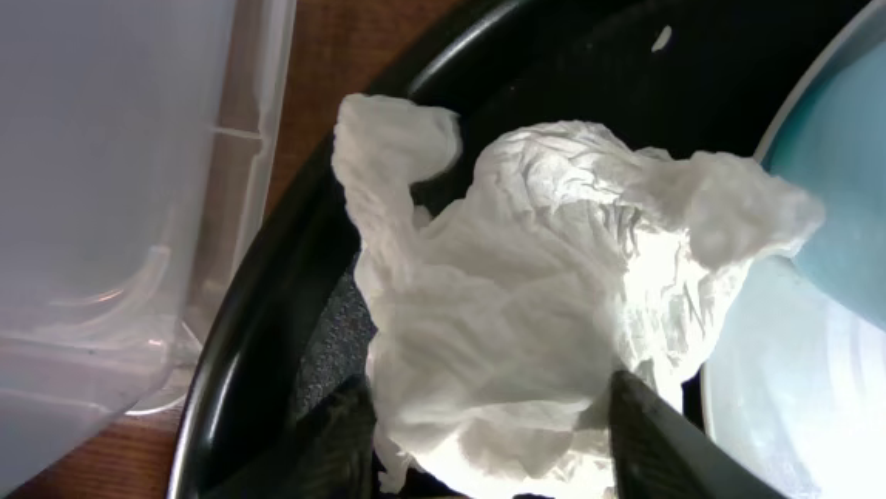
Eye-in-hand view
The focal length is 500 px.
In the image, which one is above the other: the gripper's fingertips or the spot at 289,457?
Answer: The gripper's fingertips
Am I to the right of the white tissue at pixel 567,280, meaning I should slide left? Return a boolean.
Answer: False
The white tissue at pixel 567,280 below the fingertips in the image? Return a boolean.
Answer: False
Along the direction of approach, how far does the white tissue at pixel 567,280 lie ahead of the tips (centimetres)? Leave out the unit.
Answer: 0.5
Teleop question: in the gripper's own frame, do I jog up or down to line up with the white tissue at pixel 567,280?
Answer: up
